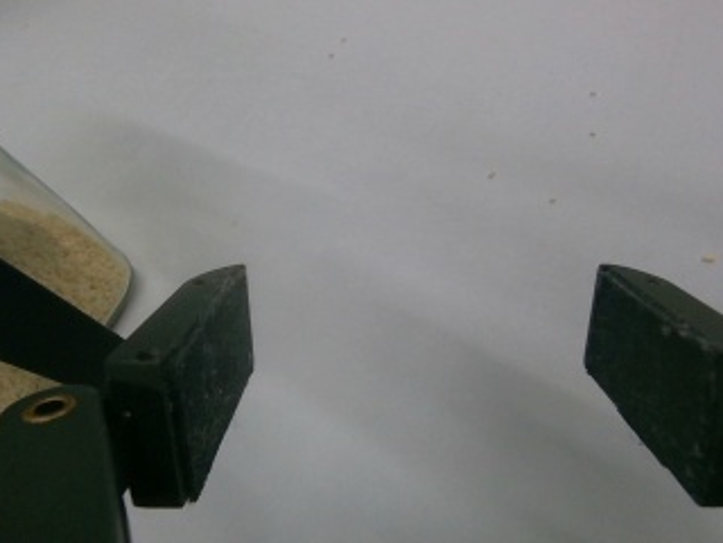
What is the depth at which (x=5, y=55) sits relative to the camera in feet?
0.92

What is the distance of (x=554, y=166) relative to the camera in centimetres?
16.4

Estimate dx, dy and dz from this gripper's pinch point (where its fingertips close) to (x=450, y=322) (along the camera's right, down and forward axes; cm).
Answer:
(1.3, 0.9, 3.3)

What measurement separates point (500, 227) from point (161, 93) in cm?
17.3

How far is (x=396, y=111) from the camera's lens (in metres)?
0.19

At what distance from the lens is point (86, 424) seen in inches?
2.47

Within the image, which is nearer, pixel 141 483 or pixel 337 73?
pixel 141 483

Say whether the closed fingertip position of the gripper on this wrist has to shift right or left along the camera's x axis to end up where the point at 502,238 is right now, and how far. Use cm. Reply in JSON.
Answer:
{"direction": "right", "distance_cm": 3.2}

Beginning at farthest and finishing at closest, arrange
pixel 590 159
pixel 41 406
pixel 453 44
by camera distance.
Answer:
pixel 453 44 > pixel 590 159 > pixel 41 406

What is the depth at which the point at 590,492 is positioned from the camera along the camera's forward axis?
0.11m

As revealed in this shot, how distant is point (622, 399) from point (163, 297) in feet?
0.47

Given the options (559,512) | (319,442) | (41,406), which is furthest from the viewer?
(319,442)

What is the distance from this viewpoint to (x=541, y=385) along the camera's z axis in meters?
0.13

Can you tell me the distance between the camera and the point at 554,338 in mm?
135

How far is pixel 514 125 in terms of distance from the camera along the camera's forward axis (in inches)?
6.97

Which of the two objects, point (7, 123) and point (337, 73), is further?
point (7, 123)

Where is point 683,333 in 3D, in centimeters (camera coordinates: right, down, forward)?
(4.7, 0.9, 6.9)

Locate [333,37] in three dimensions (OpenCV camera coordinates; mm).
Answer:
(-13, -109, 228)

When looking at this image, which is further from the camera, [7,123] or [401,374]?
[7,123]

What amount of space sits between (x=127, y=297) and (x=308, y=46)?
138 millimetres

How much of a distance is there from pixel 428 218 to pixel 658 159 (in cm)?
7.8

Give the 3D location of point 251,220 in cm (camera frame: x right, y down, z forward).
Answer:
(-4.0, -1.9, 18.2)

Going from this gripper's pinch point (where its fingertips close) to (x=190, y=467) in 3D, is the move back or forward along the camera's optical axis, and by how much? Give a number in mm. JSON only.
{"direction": "back", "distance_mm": 41}

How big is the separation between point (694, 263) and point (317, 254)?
0.12 m

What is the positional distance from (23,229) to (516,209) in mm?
141

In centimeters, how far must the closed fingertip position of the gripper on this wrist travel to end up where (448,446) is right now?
4.3

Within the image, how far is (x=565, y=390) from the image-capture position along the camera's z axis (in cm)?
12.7
